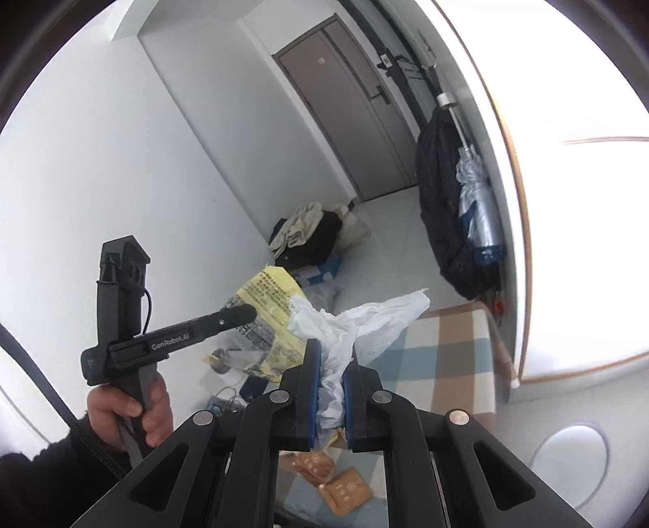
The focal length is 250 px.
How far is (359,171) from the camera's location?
2520 millimetres

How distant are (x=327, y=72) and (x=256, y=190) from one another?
153.4cm

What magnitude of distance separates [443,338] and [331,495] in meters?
0.310

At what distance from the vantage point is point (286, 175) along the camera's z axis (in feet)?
6.233

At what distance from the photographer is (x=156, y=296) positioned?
38.92 inches

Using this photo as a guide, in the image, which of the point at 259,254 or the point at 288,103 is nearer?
the point at 259,254

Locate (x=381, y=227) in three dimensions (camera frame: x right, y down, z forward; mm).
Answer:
(412, -437, 1950)

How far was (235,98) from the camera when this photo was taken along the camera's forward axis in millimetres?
1489

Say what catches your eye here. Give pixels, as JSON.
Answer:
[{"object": "white tissue", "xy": [357, 321]}]

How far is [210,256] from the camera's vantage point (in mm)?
1256

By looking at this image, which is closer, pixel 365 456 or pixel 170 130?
pixel 365 456

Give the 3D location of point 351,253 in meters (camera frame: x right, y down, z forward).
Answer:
(0.152, -0.208, 1.848)

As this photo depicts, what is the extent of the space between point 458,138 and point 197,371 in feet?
4.497

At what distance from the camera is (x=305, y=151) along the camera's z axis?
2.159 m

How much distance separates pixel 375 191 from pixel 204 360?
2357 mm

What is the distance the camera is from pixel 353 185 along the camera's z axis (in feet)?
8.681

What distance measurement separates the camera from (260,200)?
1.635 m

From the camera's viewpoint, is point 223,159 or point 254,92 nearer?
point 223,159
